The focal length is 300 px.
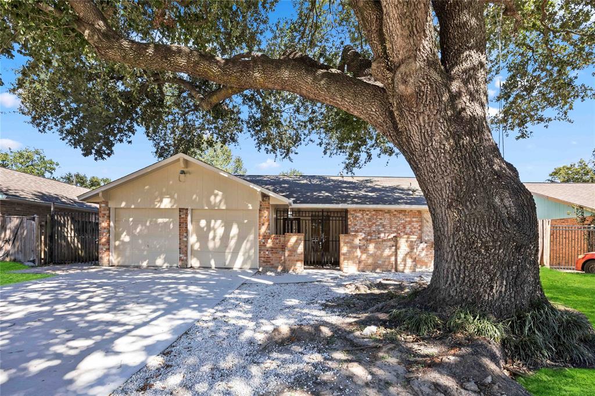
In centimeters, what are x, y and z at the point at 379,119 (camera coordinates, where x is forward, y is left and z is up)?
(515, -140, 135)

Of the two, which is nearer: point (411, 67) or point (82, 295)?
point (411, 67)

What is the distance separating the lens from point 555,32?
8.13 metres

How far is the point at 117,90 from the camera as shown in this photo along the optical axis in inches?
409

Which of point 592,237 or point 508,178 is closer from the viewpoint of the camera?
point 508,178

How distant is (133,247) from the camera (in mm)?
12062

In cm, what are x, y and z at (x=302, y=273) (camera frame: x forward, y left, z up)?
(1119, -18, -281)

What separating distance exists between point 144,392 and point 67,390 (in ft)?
2.90

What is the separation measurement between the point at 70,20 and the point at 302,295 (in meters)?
7.89

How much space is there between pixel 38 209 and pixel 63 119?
21.4 ft

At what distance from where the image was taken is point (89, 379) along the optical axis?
138 inches

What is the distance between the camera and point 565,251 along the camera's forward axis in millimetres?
13727

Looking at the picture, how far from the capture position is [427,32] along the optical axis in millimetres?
4508

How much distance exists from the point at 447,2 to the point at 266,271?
9498mm

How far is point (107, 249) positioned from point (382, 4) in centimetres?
1264

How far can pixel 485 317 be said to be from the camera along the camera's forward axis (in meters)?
4.25

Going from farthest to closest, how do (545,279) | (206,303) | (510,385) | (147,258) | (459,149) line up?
(147,258) → (545,279) → (206,303) → (459,149) → (510,385)

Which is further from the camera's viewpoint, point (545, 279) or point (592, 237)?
point (592, 237)

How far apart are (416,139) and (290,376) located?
378 centimetres

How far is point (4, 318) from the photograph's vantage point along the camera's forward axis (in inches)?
220

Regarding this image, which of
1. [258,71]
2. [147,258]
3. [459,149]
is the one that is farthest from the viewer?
[147,258]

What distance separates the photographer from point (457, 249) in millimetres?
4562

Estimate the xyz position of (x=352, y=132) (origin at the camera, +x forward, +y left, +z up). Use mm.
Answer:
(11039, -2026, 2412)
